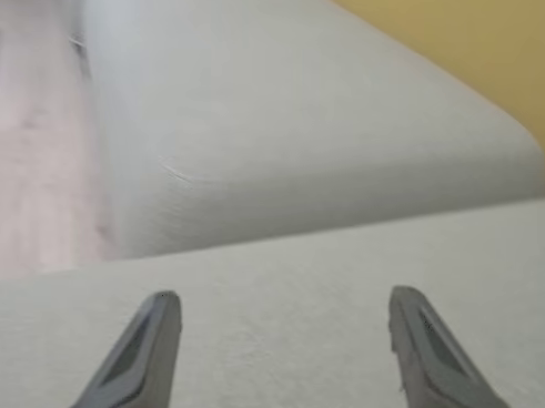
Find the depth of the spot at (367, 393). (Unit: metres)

The camera is 0.299 metres from the spot at (367, 393).

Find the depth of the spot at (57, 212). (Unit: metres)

The camera is 1.114 metres from the spot at (57, 212).

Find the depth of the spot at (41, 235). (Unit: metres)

The camera is 1.045 metres from the spot at (41, 235).

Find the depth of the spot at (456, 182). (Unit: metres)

The camera is 0.686 metres from the spot at (456, 182).

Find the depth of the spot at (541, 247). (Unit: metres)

The camera is 0.448 metres from the spot at (541, 247).

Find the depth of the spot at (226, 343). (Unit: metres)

The camera is 0.329 metres from the spot at (226, 343).

